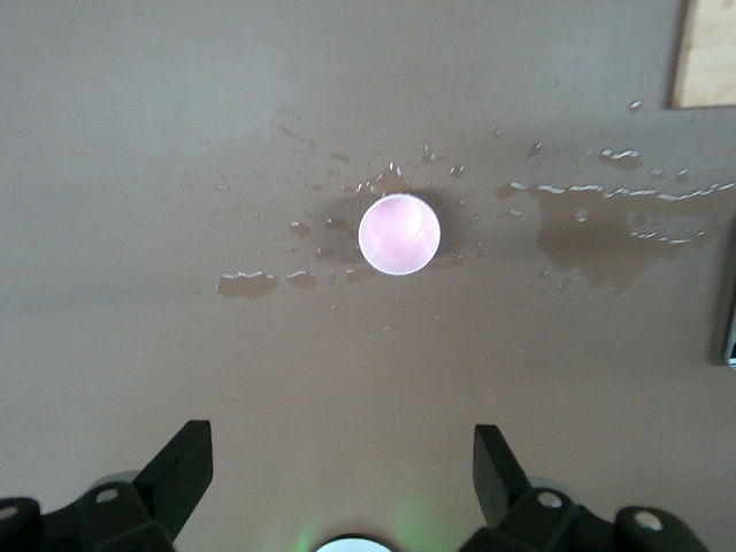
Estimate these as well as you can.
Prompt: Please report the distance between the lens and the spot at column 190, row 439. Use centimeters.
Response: 13.4 centimeters

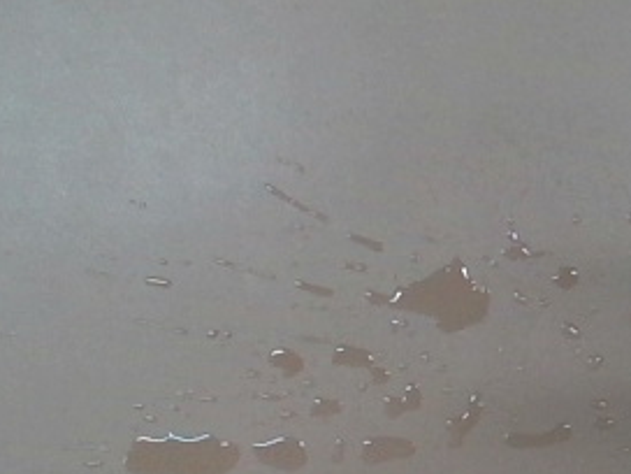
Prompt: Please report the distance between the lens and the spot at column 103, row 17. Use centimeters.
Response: 57.5 centimeters

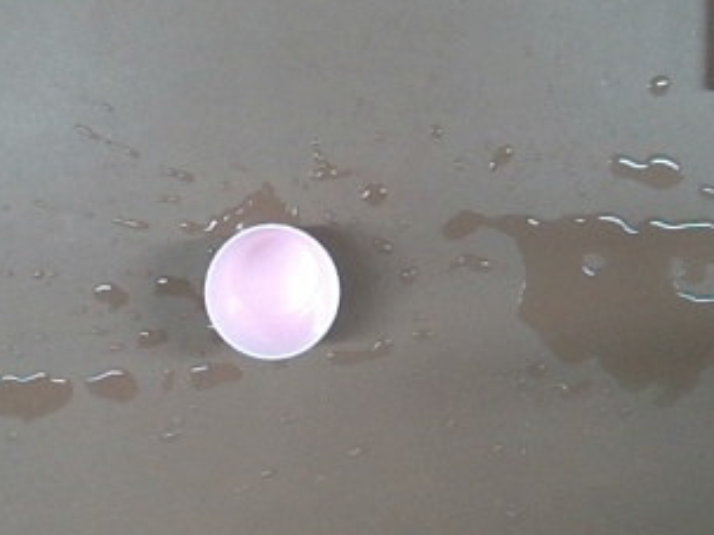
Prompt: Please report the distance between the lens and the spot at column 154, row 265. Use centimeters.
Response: 59.3 centimeters

